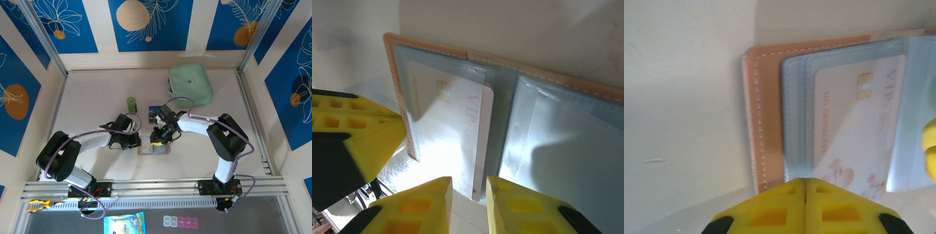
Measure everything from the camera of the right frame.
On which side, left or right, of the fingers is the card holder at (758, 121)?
left
